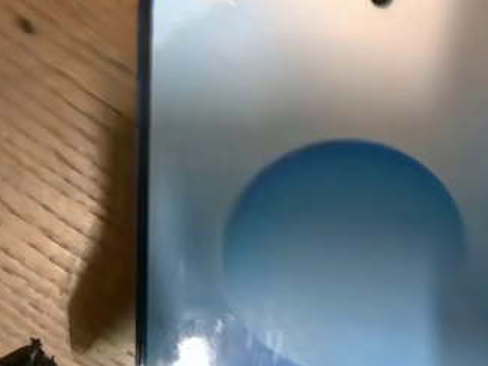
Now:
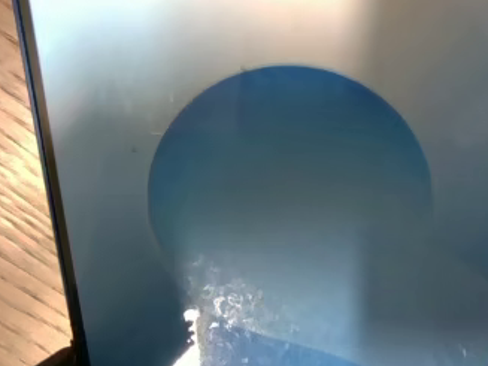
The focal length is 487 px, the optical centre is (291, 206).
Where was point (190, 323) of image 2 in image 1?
moved
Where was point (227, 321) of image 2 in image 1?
moved
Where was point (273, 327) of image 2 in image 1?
moved
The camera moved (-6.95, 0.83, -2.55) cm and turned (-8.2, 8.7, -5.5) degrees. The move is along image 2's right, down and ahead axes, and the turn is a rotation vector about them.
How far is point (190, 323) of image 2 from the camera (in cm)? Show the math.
Same point in image 1: it moved, so can't triangulate
Depth by eye ~ 8.3 cm
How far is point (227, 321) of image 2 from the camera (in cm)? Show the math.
Same point in image 1: it moved, so can't triangulate
Depth by eye ~ 8.2 cm
